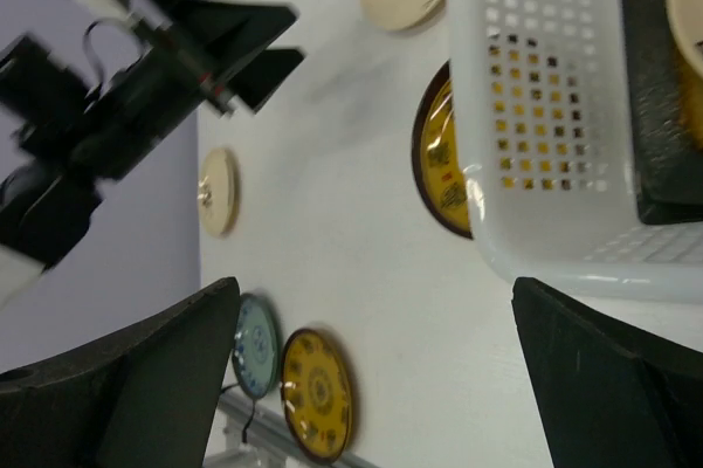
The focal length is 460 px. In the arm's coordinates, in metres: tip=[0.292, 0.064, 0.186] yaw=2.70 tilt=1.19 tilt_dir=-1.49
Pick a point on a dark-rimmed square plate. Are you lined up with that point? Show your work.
Dark-rimmed square plate: pixel (655, 84)
Where the gripper would land if it went straight down: (637, 271)
Offset right in the picture ≈ 0.033 m
Offset up in the picture ≈ 0.095 m
Picture right, in the arm's axes = (cos(yaw), sin(yaw)) = (cos(2.70), sin(2.70)) = (-0.904, 0.427)
Picture up, in the arm's axes = (-sin(yaw), cos(yaw)) = (-0.427, -0.904)
Move = offset right × picture right + offset up × picture up = 0.033 × (-0.904, 0.427) + 0.095 × (-0.427, -0.904) = (-0.070, -0.072) m
Target = tip + move = (0.292, 0.064) + (-0.070, -0.072) = (0.222, -0.008) m
Length of the move = √((-0.070)² + (-0.072)²) = 0.100 m
Lined up (within 0.02 m)? 0.100 ≥ 0.02, so no
